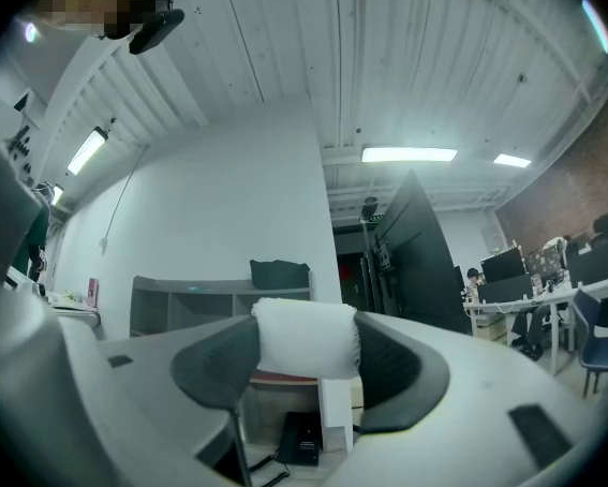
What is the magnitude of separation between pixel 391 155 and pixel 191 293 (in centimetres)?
185.5

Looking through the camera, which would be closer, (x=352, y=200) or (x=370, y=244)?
(x=370, y=244)

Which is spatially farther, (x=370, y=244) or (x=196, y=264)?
(x=370, y=244)

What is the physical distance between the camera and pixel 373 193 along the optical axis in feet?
7.80

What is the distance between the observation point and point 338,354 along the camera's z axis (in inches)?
3.97

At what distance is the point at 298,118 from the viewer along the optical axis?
0.98 m

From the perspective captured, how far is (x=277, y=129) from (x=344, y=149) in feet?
3.53

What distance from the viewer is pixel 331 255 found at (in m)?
0.63

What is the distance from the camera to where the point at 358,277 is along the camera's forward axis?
3791 millimetres

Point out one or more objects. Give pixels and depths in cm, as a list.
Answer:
- white wad (307,341): 10.4 cm

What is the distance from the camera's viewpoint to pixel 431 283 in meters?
0.54

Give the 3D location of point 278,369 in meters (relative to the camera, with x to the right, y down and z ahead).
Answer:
(-0.020, 0.096, 0.106)

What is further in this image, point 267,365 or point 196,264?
point 196,264

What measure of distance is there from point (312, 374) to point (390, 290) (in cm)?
97.3

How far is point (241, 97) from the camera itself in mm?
1099

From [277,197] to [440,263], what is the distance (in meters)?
0.74

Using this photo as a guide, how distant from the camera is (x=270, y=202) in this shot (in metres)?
0.75

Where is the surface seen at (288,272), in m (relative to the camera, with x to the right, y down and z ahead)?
(-0.053, 0.104, 0.563)
